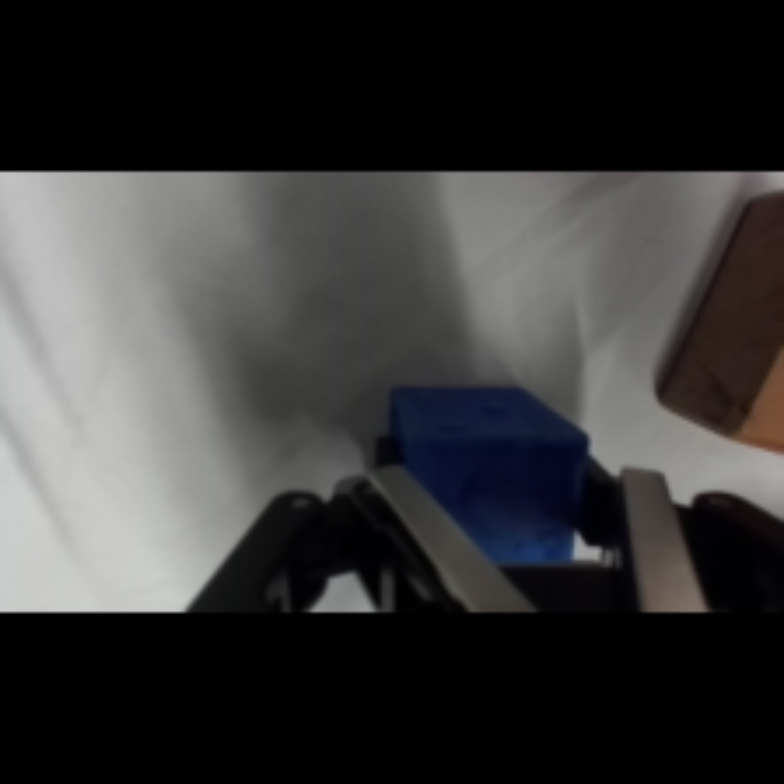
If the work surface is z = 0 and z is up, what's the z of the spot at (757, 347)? 29 millimeters
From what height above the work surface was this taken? 161 millimeters
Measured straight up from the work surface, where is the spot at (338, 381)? 0 millimeters
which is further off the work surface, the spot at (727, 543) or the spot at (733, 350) the spot at (727, 543)
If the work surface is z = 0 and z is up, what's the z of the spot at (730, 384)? 26 millimeters
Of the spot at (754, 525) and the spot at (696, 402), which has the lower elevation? the spot at (696, 402)
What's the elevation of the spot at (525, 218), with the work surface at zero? 0 millimeters
